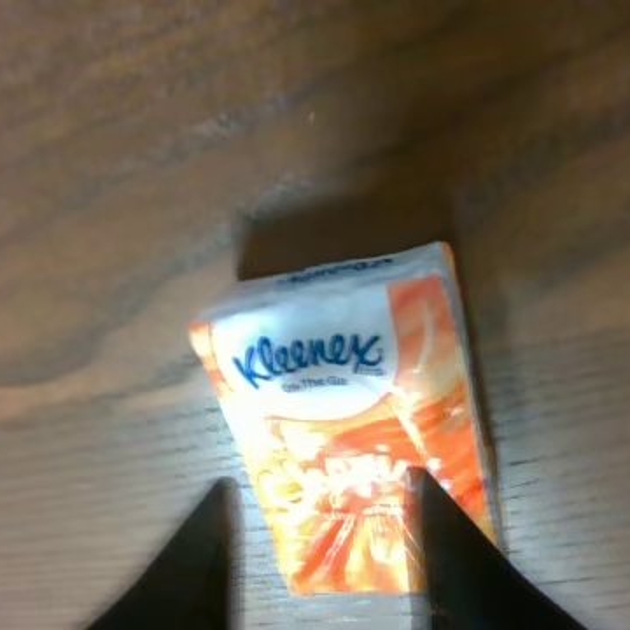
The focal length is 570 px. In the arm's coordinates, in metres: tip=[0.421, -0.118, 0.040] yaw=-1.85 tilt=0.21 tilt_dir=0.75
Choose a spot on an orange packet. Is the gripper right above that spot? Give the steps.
Orange packet: at (328, 343)
Spot straight below the gripper: (329, 450)
Gap right in the picture ~ -0.001 m
Gap up in the picture ~ 0.024 m
Picture right, in the arm's axes = (cos(yaw), sin(yaw)) = (cos(-1.85), sin(-1.85)) = (-0.276, -0.961)
Picture up, in the arm's axes = (-sin(yaw), cos(yaw)) = (0.961, -0.276)
Move = gap right * picture right + gap up * picture up = -0.001 * (-0.276, -0.961) + 0.024 * (0.961, -0.276) = (0.023, -0.006) m
Target = tip + move = (0.421, -0.118) + (0.023, -0.006) = (0.444, -0.124) m
Length of the move = sqrt(0.023**2 + (-0.006)**2) = 0.024 m
Lined up (within 0.02 m)? 0.024 >= 0.02, so no
